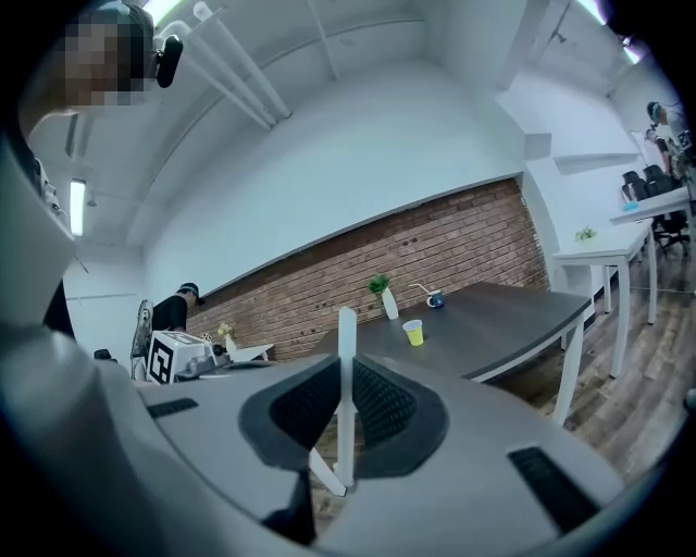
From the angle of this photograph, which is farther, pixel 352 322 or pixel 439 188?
pixel 439 188

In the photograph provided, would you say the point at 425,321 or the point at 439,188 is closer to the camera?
the point at 425,321

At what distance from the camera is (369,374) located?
0.087 m

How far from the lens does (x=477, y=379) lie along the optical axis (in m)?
0.308

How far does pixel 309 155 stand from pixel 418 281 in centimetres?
130.0

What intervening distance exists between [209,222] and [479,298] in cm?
239.1

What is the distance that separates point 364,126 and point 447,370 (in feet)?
5.219

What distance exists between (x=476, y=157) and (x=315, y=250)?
1436 mm

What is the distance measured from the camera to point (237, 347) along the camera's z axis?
58.90 inches

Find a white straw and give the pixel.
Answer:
[420,287]

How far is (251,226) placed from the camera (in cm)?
126.4

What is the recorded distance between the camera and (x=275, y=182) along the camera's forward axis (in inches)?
47.49

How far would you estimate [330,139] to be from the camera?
109.6cm

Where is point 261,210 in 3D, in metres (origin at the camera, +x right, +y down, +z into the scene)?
(-0.729, -0.548, 1.240)

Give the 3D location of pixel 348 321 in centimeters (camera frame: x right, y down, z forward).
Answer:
(0.0, 3.1, 10.9)

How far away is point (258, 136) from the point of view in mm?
1251

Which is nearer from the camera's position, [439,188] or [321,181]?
[439,188]

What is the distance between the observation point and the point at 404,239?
3.700ft
